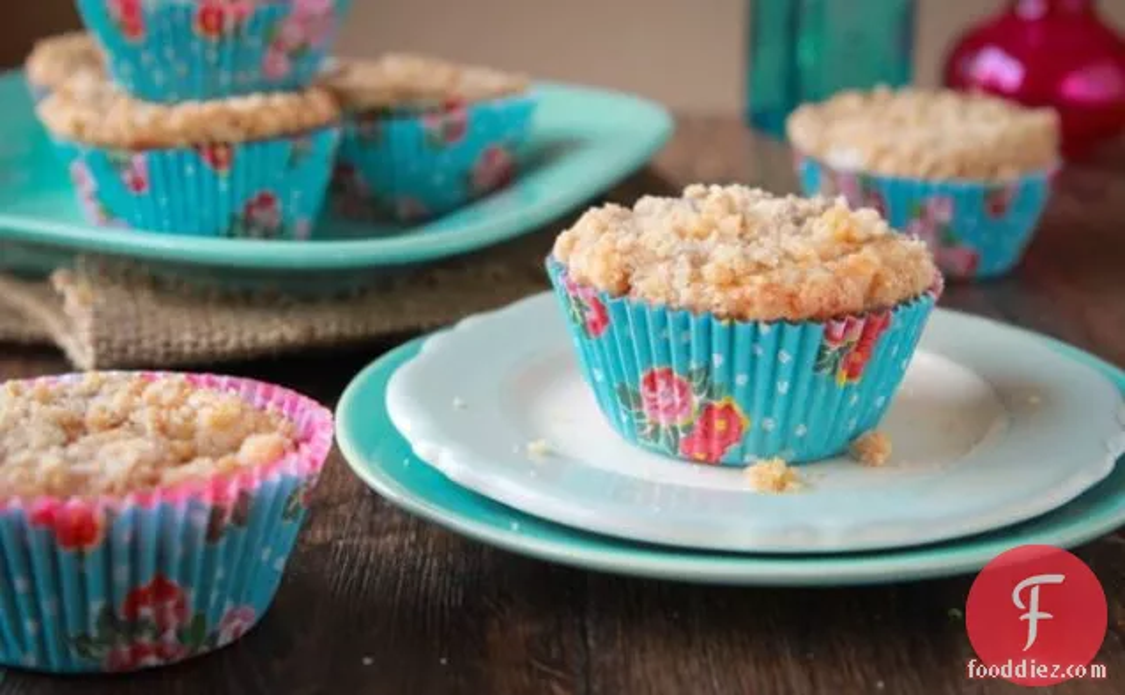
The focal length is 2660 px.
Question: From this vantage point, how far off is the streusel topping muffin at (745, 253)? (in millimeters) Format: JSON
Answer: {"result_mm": 486}

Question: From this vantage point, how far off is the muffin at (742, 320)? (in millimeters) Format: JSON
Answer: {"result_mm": 480}

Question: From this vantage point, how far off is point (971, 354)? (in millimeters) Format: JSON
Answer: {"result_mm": 546}

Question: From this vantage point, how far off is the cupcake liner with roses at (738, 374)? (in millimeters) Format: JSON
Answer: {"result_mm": 488}

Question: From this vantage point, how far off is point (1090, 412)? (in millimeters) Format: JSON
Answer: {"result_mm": 502}

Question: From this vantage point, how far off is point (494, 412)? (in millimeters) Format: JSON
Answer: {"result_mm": 506}

